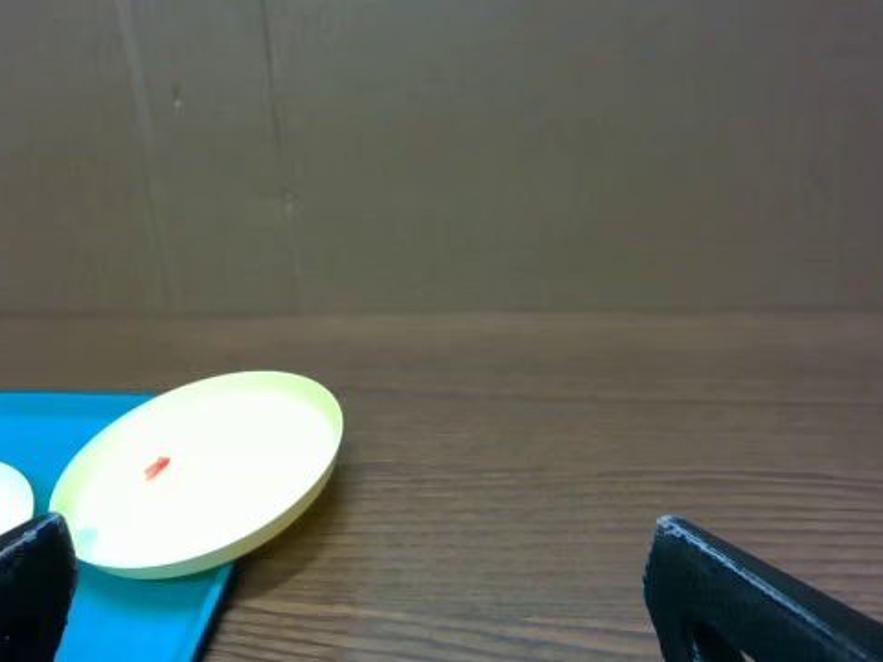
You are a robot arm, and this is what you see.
Q: Guess how far the tray at (x=135, y=618) is from the lens. Measure in millimeters.
A: 303 mm
Q: how far is the plate at (x=201, y=475) in front of gripper along the direction its pointing
Measure in millimeters.
A: 245 mm
Q: With depth held fixed, what translation aligns the gripper with the tray at (x=135, y=618), in millimeters?
A: 114 mm to the left / 189 mm down
Q: Is the plate at (x=201, y=475) leftward or rightward of the gripper?
A: Left
